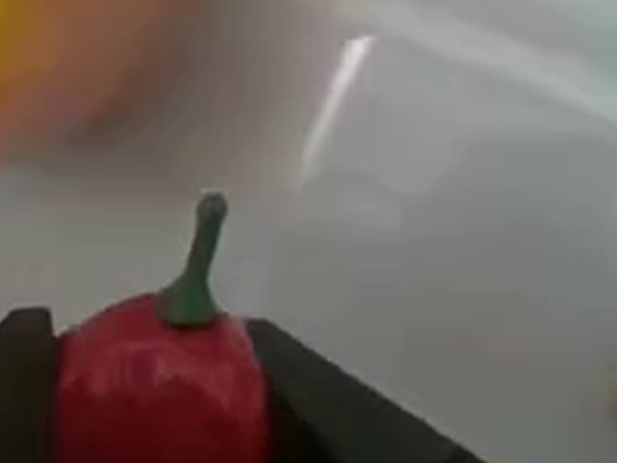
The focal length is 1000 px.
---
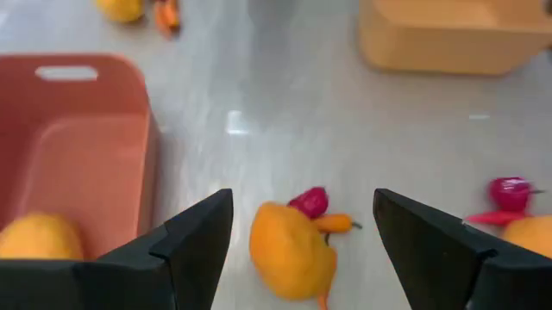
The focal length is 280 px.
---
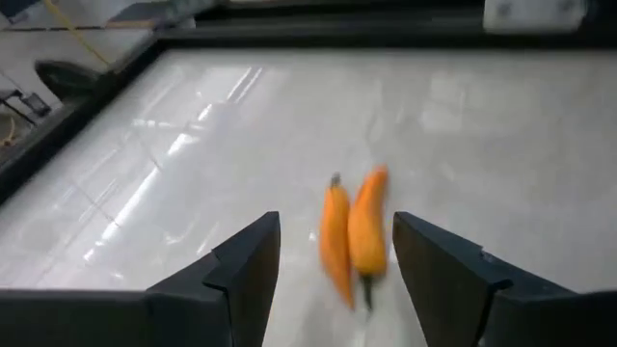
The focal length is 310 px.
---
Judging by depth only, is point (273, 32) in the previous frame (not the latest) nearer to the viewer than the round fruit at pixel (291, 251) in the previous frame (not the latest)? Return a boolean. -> False
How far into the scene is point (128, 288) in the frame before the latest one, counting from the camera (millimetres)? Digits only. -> 46
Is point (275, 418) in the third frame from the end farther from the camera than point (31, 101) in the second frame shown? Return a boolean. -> False
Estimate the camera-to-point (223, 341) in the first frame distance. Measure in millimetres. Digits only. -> 91
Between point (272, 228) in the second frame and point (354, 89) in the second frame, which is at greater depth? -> point (354, 89) in the second frame
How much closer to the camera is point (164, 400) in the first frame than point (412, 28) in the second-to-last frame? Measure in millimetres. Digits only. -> 168
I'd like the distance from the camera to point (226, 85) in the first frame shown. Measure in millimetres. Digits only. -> 216
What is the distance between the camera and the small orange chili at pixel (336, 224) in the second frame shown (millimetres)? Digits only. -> 240
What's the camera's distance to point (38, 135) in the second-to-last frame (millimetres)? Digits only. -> 263
